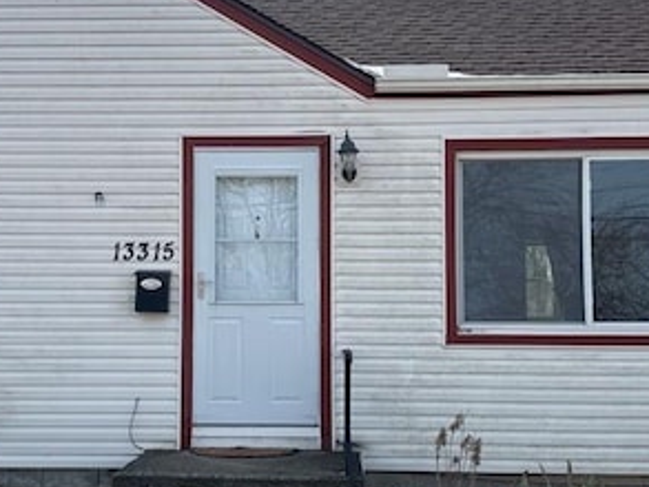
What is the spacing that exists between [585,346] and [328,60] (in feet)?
9.99

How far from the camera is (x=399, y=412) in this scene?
7030 millimetres

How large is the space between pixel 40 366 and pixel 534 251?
4.07 meters

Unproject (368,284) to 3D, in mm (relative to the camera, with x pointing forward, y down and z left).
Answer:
(7133, 328, -347)

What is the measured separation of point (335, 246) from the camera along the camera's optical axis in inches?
282

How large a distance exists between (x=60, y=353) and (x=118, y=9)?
112 inches

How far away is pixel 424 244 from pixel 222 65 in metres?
2.19

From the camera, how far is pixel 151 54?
23.9 ft

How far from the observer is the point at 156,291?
7014 mm

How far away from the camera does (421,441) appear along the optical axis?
701 cm

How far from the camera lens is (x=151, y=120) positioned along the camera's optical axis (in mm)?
7252

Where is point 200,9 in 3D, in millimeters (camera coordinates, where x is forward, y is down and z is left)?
(7345, -1915, 1024)

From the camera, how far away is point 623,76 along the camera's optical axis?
23.5ft

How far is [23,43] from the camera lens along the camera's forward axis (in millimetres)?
7301

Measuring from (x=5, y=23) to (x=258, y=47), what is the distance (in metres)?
2.10

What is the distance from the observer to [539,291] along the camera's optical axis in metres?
7.23

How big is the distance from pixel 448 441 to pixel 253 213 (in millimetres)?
2388

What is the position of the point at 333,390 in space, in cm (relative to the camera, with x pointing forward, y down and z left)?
(704, 116, -7)
